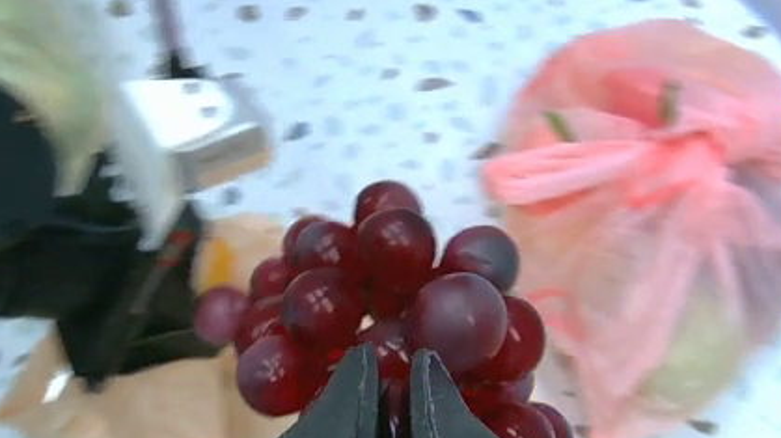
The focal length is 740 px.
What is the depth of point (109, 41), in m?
0.59
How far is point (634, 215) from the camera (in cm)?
42.4
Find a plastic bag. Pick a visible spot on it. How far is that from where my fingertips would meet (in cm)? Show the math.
Where the fingertips would meet: at (395, 366), depth ≈ 14.9 cm
Plastic bag: at (655, 140), depth ≈ 43.0 cm
Forward = object depth − fingertip depth = 43.0 − 14.9 = 28.1 cm
Right of the fingertips ≈ 15.0 cm
Down from the fingertips ≈ -9.9 cm
Distance = √(forward² + right² + down²) = √(28.1² + 15.0² + (-9.9)²) = 33.4 cm
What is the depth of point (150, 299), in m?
0.33
